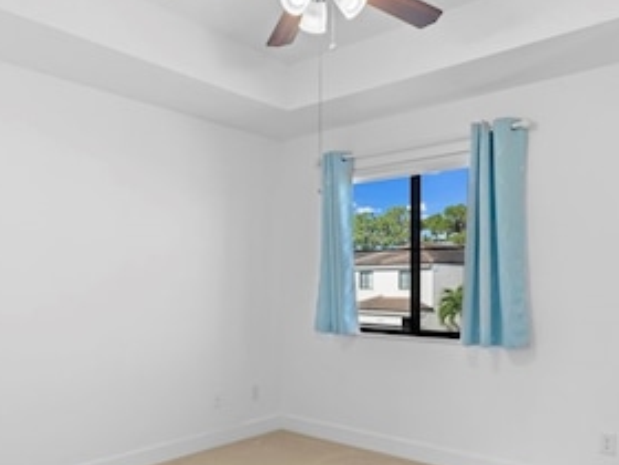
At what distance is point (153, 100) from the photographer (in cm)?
392

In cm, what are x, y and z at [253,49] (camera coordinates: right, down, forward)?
(-36, -111, 395)

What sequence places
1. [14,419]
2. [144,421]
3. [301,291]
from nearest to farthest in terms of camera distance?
1. [14,419]
2. [144,421]
3. [301,291]

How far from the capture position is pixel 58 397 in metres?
3.38

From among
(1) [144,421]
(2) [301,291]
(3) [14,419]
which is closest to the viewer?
(3) [14,419]

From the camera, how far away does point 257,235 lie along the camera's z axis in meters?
4.72

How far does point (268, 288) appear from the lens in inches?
189

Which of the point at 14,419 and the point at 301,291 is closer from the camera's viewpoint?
the point at 14,419

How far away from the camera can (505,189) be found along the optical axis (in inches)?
142

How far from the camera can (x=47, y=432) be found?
331 cm

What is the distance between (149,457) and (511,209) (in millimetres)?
2642

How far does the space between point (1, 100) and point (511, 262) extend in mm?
2868

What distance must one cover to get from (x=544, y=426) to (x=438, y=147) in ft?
5.84

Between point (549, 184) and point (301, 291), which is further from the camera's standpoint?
point (301, 291)

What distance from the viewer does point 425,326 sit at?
4.24 m

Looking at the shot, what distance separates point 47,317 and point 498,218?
8.46ft

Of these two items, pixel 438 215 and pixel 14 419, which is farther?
pixel 438 215

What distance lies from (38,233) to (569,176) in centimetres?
291

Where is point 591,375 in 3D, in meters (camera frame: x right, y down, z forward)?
(1.50, 0.77, 3.35)

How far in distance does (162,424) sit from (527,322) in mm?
2321

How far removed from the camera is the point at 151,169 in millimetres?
3985

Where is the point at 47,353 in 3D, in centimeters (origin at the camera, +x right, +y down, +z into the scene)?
(-145, 67, 335)

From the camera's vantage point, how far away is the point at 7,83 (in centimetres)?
325
